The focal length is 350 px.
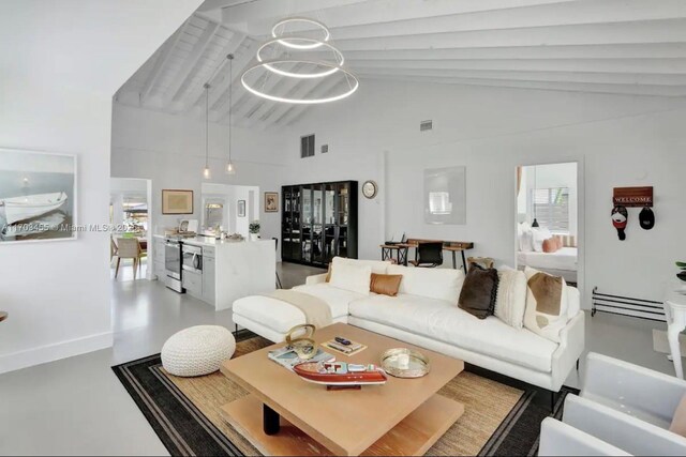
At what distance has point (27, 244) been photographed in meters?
3.03

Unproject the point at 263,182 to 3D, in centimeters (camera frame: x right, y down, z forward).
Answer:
(-212, -122, 919)

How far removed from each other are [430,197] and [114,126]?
6.30 m

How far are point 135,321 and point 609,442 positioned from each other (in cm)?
468

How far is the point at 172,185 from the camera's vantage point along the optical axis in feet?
24.6

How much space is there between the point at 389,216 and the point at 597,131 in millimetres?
3836

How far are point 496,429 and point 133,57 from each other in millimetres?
4093

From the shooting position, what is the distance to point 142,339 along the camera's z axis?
3.71 meters

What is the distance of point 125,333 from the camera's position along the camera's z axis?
3.89 m

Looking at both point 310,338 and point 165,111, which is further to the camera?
point 165,111

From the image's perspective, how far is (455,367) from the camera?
227 cm

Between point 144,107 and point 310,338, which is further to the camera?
point 144,107

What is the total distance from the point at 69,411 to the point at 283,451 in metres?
1.60

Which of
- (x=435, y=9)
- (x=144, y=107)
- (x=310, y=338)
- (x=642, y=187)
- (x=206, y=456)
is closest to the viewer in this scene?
(x=206, y=456)

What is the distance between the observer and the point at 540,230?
26.1 feet

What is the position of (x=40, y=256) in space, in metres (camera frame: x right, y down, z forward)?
(-2.71, 0.25, 3.10)

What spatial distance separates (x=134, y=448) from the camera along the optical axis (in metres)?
2.01

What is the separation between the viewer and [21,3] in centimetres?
244

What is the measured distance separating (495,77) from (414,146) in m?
2.15

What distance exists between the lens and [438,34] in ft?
14.1

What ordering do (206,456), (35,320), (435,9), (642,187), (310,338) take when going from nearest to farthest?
(206,456) → (310,338) → (35,320) → (435,9) → (642,187)

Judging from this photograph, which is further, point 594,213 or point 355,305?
point 594,213

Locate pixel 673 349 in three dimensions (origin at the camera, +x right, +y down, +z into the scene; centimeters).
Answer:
(240, 88, 251)
